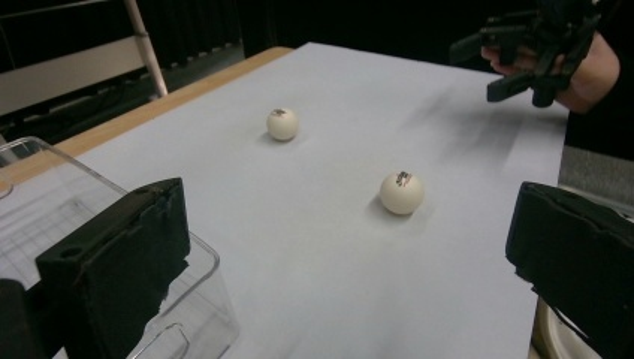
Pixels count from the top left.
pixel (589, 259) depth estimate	2.6 inches
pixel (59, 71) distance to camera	52.9 inches
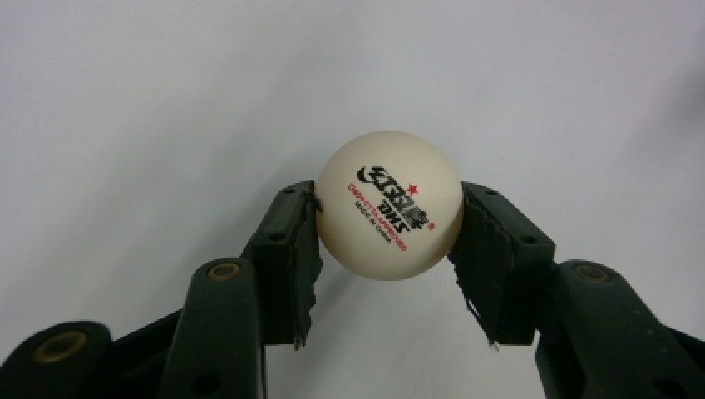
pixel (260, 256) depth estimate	2.9 inches
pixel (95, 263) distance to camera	5.8 inches
